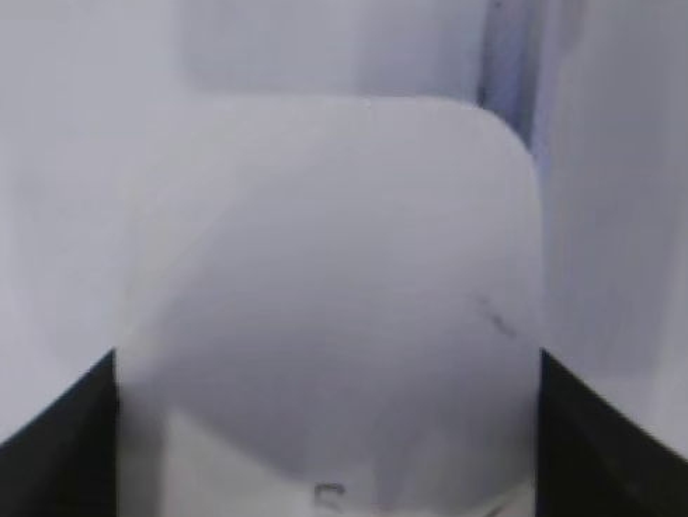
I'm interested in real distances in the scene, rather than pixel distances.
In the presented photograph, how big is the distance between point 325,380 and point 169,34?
4.21 inches

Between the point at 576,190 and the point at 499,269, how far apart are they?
9.5cm

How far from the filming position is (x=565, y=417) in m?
0.09

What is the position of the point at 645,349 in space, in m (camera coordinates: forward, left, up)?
(0.195, -0.084, -0.025)

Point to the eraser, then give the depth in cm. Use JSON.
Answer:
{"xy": [333, 283], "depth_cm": 9.9}

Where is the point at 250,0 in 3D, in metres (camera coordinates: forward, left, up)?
(0.167, 0.023, 0.063)

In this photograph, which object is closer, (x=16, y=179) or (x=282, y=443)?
(x=282, y=443)

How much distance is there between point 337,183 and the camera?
100 millimetres

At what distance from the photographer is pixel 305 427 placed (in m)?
0.10

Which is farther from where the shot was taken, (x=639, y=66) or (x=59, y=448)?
(x=639, y=66)

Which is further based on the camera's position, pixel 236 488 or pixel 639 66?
pixel 639 66

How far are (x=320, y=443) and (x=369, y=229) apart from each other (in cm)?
3.1

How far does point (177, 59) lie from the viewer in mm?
168

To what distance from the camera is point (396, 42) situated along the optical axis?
0.564 feet

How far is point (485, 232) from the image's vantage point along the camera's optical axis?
100 millimetres

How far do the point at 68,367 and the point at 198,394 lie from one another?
98 mm

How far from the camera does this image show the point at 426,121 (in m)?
0.10

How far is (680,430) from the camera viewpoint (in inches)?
7.99
